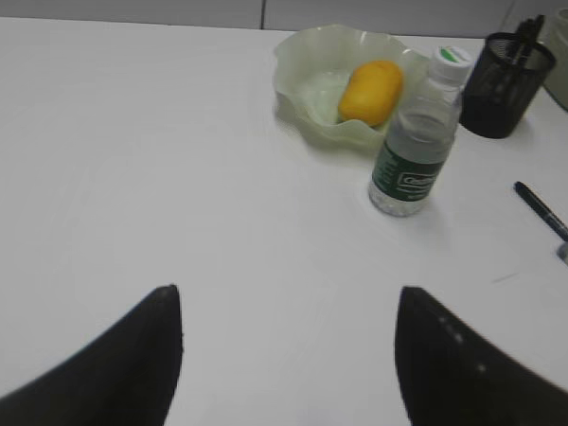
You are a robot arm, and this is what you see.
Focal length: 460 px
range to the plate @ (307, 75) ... 60 cm
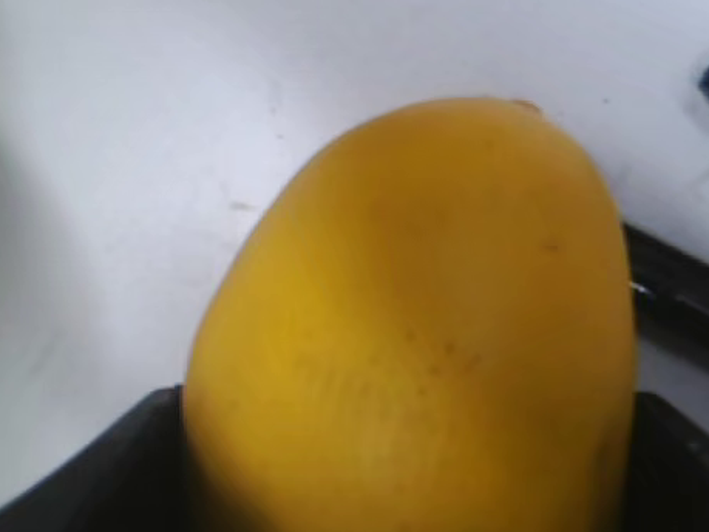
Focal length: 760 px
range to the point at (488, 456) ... 8 cm
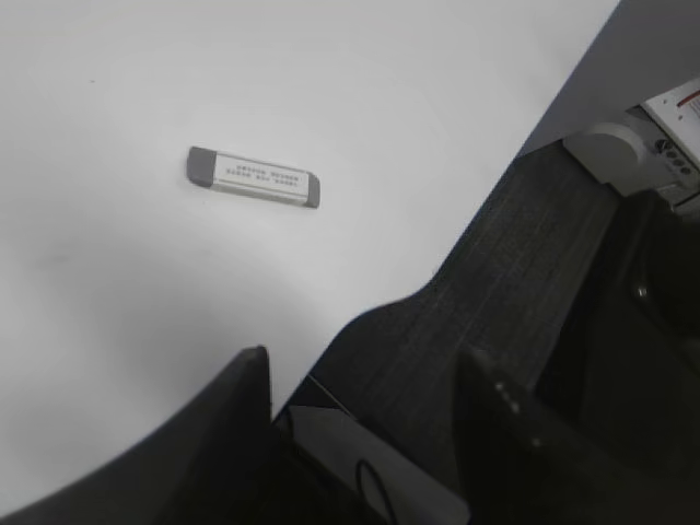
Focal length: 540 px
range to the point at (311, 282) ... 26 cm
